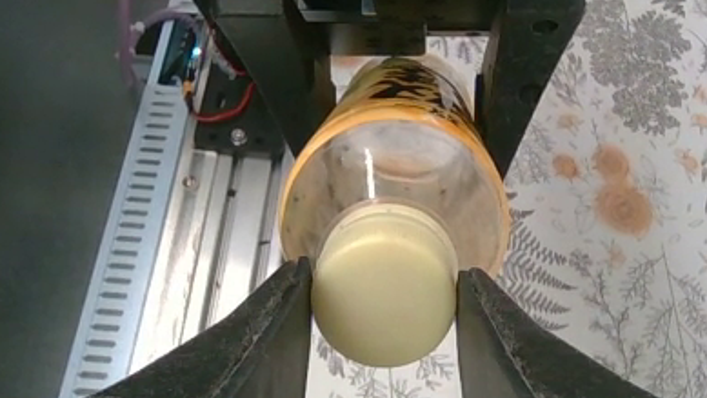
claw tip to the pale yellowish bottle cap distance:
0.7cm
